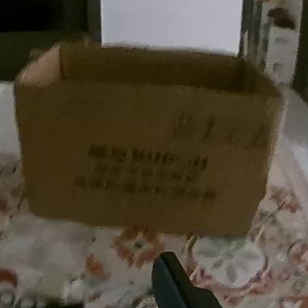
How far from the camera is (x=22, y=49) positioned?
2.400 feet

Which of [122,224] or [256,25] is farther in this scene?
[256,25]

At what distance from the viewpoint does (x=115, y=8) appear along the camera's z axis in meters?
1.31

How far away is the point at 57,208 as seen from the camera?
0.32m

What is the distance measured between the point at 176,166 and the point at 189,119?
1.77 inches

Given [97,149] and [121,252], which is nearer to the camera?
[97,149]

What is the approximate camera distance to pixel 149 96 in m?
0.26

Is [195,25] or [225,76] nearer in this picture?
[225,76]

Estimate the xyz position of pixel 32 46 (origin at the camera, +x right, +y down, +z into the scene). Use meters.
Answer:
(-0.279, -0.263, 0.731)

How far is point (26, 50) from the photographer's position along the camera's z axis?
2.399ft

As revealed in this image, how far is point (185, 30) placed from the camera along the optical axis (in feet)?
4.43

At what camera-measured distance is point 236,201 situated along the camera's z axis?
0.993ft

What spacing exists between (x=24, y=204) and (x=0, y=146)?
5.96 inches

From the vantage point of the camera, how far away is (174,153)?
280 millimetres

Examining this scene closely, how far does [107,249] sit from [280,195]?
23.4 centimetres

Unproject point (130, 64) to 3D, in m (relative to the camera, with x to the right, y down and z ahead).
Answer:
(-0.025, -0.106, 0.385)

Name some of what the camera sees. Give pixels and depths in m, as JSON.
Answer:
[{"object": "open cardboard box", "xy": [148, 141], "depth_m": 0.275}]

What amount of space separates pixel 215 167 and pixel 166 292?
0.625 feet
